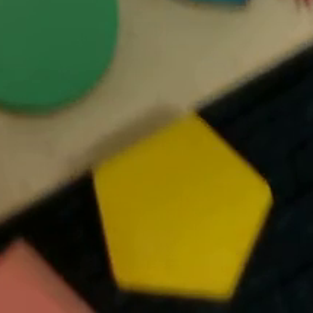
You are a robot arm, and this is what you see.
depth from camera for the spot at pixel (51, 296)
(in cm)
About 15.4 centimeters from the camera.
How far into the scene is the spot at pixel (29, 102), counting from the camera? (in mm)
Looks like 170 millimeters.
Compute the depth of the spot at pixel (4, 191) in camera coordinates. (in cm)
Estimated at 17.6 centimeters.
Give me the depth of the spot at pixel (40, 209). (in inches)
Maybe 7.0 inches.
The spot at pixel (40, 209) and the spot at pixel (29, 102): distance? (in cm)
approx 2.3 centimeters
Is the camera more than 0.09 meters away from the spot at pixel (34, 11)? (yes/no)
yes
